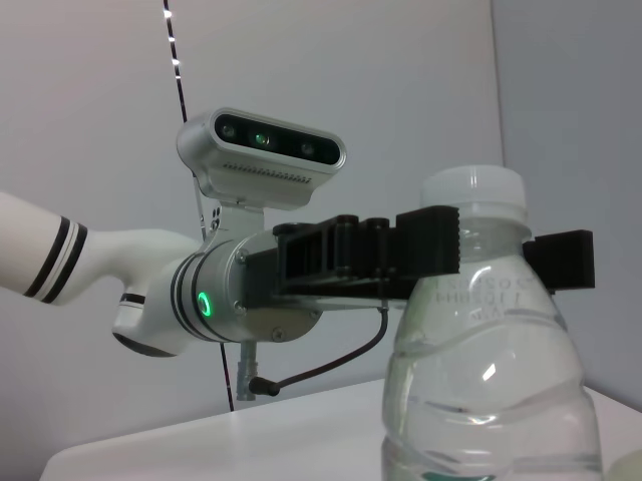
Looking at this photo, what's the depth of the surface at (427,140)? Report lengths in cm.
About 78.3 cm
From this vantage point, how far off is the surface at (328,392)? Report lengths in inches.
About 30.9 in
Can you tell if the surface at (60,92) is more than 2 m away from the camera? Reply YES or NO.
NO
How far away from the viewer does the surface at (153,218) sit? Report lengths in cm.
About 71.8 cm
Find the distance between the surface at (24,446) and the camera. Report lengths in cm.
About 70.5 cm
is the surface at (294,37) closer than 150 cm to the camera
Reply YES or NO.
YES
